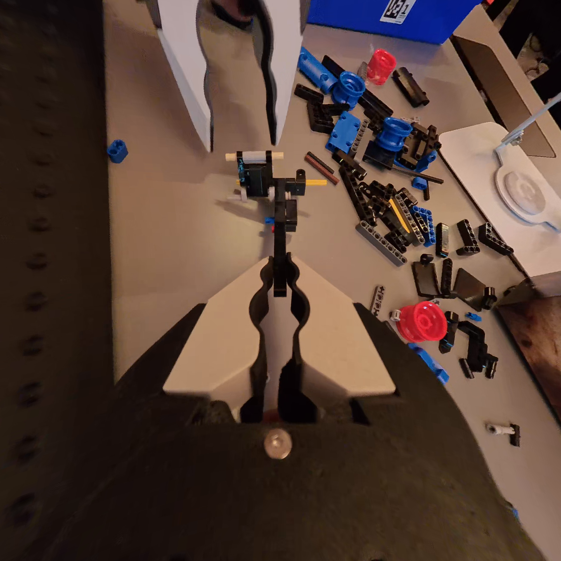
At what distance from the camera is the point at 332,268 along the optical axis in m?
0.197

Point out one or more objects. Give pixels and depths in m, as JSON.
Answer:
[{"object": "small black Lego assembly", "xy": [264, 182], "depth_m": 0.171}, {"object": "black perforated mat", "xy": [51, 212], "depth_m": 0.132}, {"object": "long black beam", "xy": [279, 240], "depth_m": 0.154}, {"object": "blue bin", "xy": [379, 21], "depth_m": 0.318}, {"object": "small blue connector", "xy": [117, 150], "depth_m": 0.168}]

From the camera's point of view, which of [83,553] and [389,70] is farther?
[389,70]

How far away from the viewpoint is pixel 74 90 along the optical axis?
16.1 centimetres

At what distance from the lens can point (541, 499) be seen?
0.600ft

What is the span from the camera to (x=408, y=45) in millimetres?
352

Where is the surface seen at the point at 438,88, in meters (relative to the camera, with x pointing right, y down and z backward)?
(0.227, -0.277, -0.338)

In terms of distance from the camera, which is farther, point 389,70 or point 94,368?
point 389,70

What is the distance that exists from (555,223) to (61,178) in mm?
505

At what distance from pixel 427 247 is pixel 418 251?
1.5 cm

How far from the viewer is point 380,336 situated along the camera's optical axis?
0.080 meters

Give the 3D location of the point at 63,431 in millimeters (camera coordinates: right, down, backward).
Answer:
(-99, 69, -107)

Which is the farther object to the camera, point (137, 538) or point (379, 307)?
point (379, 307)

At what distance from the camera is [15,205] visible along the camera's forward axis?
0.128 meters

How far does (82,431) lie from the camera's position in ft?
0.364

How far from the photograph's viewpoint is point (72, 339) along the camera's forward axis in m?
0.119

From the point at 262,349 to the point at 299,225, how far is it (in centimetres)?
14.5

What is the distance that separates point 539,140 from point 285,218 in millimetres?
500
